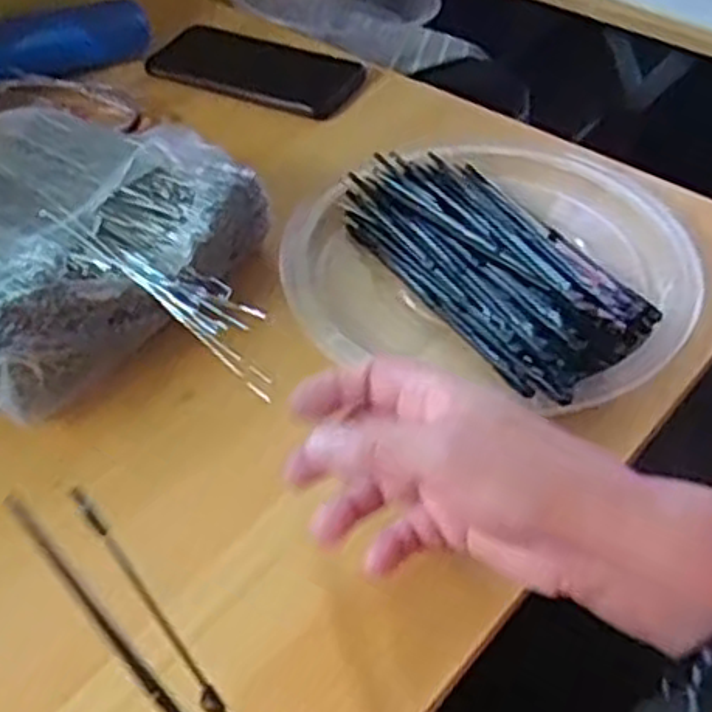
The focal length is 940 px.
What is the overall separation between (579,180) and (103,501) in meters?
0.354

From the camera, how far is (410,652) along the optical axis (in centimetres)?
40.1

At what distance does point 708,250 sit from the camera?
563mm

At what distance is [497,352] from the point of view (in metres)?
0.490

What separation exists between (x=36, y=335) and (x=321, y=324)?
0.491 feet

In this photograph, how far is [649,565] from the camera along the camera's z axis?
0.339 m

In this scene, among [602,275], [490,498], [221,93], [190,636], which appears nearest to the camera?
[490,498]

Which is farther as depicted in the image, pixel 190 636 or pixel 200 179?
pixel 200 179

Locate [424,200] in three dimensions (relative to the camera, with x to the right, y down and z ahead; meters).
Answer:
(0.042, -0.095, 0.568)

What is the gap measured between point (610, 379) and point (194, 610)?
0.775 ft

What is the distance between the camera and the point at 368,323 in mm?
524

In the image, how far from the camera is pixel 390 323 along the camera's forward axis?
20.68 inches

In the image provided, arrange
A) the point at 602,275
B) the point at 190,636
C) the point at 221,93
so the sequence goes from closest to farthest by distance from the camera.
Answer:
the point at 190,636, the point at 602,275, the point at 221,93

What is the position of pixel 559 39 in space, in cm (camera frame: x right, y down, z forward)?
(23.6, -36.7, 107.6)

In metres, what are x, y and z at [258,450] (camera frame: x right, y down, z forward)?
(-0.051, 0.049, 0.491)

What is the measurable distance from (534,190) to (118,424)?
301mm

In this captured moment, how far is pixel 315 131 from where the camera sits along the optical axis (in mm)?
661

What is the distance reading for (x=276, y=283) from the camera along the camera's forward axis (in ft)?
1.735

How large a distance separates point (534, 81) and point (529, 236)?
66.1 centimetres

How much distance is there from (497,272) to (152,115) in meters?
0.319

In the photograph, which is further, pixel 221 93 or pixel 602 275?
pixel 221 93

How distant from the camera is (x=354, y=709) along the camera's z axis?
0.383 m

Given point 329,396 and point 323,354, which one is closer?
point 329,396
